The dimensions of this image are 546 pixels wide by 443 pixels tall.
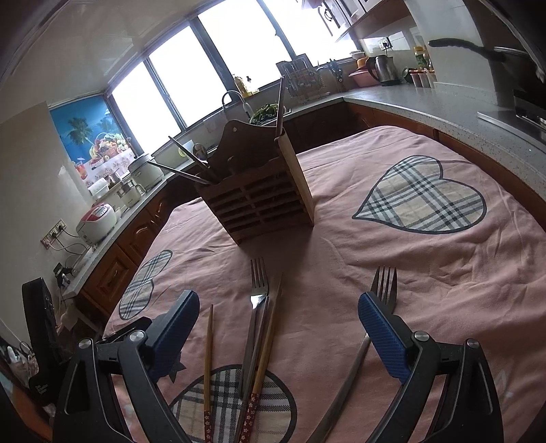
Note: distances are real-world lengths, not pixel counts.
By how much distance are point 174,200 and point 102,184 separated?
2.557 ft

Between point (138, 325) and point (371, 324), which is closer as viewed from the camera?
point (371, 324)

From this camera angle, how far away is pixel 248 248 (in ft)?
1.092

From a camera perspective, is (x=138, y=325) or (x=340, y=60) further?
(x=340, y=60)

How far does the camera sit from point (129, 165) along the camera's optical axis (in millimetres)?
1412

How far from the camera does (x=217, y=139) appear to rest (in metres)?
1.752

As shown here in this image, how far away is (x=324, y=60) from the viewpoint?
138.0cm

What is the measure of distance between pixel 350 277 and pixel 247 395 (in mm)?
158

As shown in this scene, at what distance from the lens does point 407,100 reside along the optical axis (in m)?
0.503

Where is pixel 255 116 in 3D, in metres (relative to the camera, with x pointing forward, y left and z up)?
(1.413, 0.165, 0.895)

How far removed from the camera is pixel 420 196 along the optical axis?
0.241 metres

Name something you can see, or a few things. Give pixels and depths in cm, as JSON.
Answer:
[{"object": "lone wooden chopstick", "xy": [208, 358], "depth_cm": 19.6}, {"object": "fork", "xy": [258, 283], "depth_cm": 26.1}, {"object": "kettle", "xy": [384, 70], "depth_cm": 89.1}, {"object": "wooden slatted utensil holder", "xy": [259, 201], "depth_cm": 29.7}]

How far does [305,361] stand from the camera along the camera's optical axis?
0.160m

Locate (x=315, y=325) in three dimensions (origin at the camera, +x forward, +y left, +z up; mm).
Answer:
(186, -36, -87)

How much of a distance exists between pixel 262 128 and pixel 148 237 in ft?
4.011

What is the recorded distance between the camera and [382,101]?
0.581m

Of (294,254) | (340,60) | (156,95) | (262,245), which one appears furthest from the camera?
(156,95)

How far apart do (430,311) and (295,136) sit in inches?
51.06
